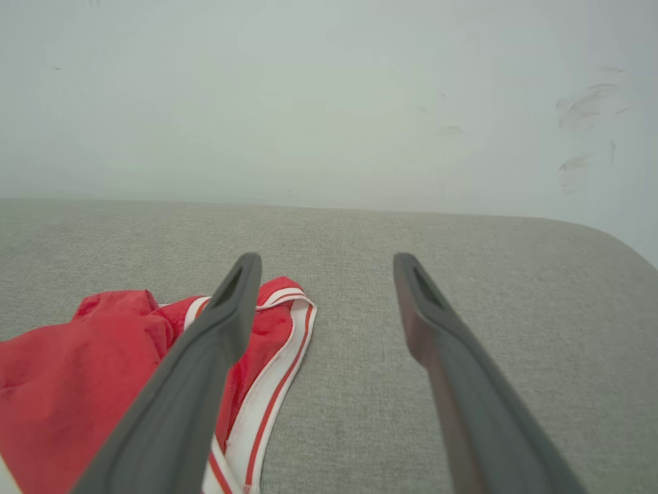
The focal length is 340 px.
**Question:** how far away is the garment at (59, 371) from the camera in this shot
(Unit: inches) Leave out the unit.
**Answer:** 6

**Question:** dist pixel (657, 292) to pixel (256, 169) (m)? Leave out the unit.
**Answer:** 0.56

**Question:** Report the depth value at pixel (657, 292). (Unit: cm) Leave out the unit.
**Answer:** 32

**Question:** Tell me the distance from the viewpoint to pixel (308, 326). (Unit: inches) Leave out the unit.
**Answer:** 10

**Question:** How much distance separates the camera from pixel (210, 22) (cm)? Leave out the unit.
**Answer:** 47

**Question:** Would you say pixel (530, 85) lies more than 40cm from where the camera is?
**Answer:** yes

